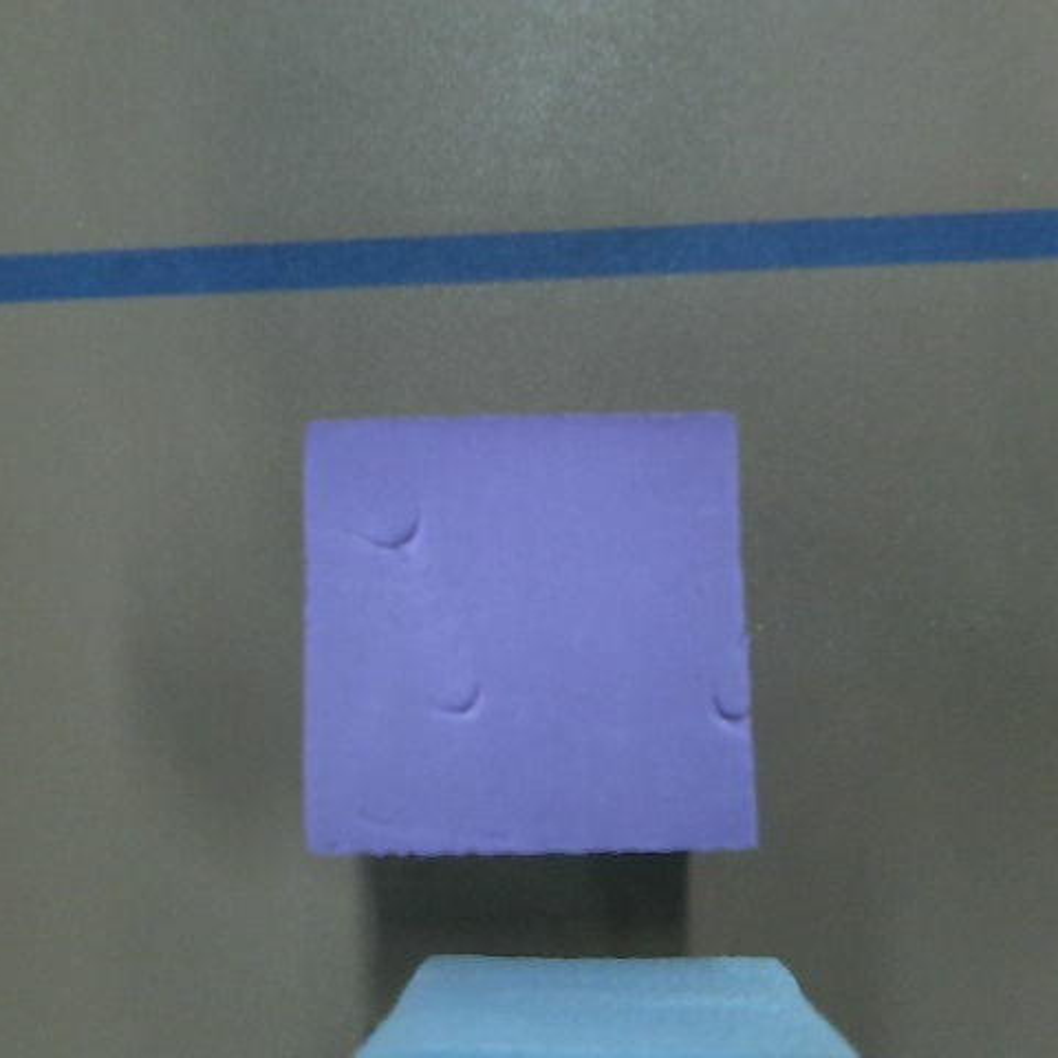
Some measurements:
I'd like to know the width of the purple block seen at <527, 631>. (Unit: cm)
Around 6cm, I'd say.

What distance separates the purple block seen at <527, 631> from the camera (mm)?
141mm or so.

